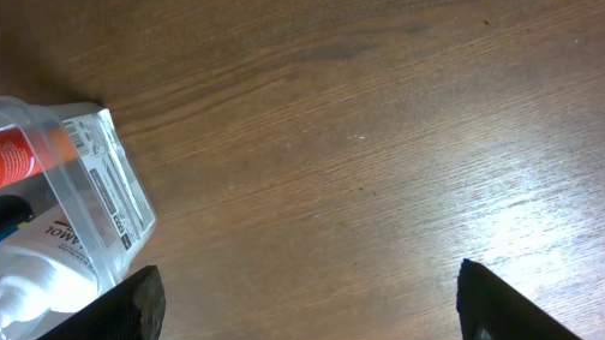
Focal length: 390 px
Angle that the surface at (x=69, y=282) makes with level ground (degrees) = 13
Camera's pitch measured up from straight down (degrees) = 16
